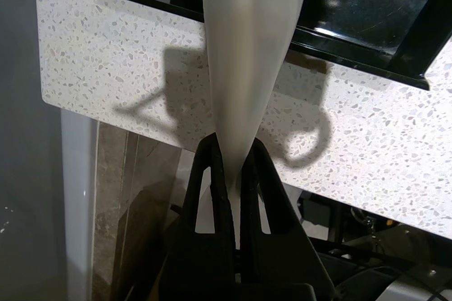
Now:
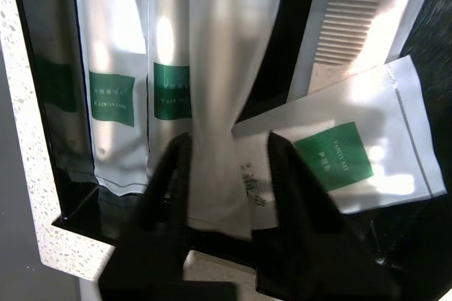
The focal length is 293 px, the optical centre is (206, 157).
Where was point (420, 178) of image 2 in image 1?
out of view
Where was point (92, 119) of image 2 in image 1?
out of view
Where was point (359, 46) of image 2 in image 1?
out of view
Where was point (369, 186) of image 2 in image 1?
out of view
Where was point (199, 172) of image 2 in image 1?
out of view
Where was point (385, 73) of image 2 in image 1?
out of view
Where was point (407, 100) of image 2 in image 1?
out of view
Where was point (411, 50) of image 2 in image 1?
out of view
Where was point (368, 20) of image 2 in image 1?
out of view
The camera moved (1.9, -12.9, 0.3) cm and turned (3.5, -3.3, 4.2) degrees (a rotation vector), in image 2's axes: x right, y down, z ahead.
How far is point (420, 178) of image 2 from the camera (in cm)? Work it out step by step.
Same point in image 1: out of view, so can't triangulate
Depth ≈ 13.6 cm
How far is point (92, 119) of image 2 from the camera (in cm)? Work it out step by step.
Same point in image 1: out of view, so can't triangulate
Depth ≈ 16.9 cm
